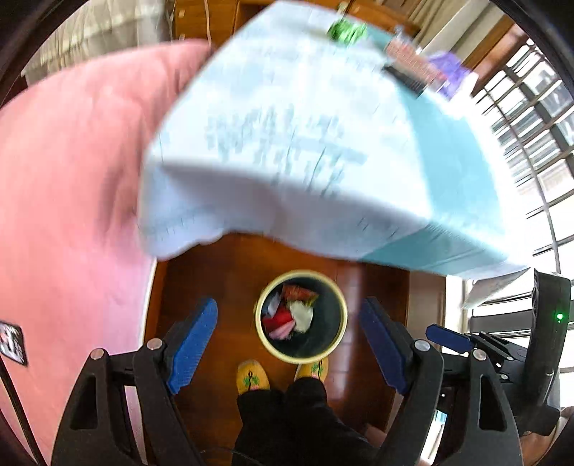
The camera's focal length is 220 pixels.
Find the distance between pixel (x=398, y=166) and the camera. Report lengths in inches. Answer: Close to 6.9 inches.
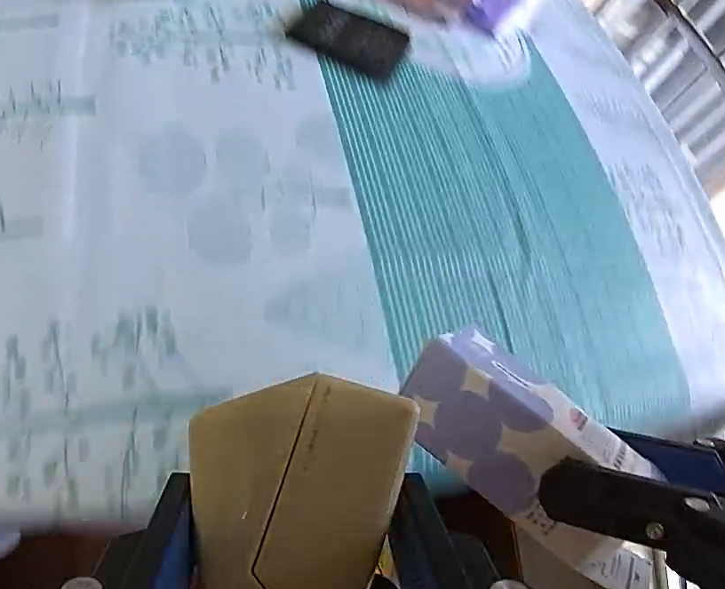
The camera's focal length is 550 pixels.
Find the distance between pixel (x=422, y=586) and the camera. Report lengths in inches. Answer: Close to 3.3 inches.
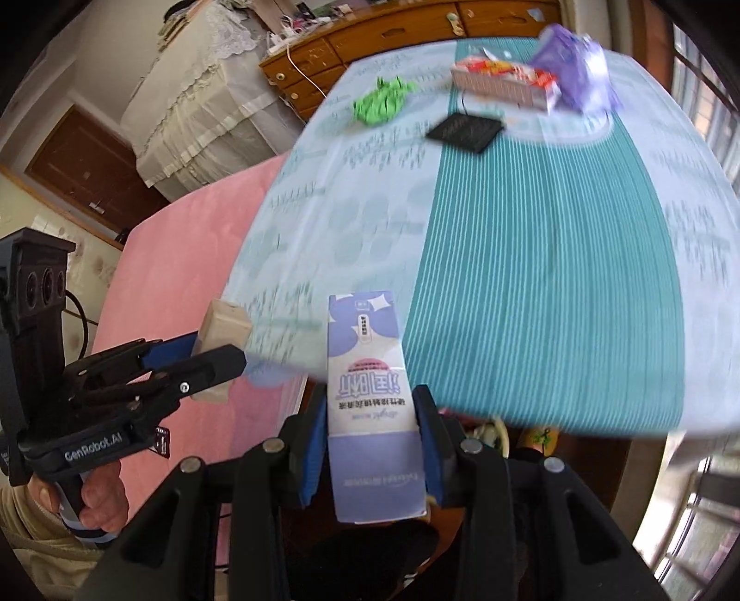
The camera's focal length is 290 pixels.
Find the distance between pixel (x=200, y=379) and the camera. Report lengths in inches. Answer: Close to 4.7 inches.
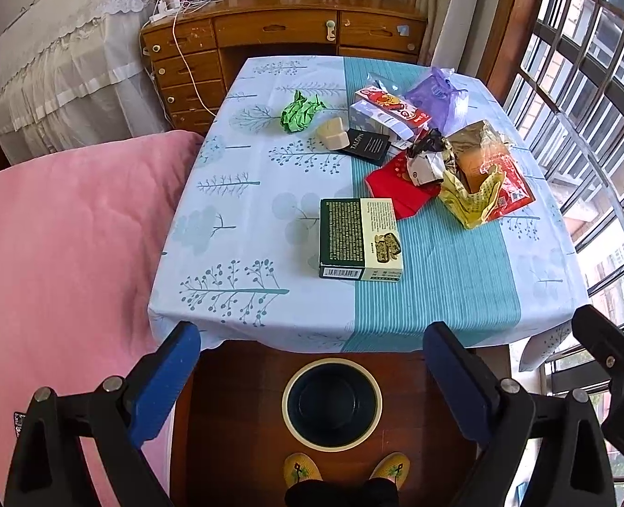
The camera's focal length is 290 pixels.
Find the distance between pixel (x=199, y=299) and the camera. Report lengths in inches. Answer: Close to 12.2 inches.
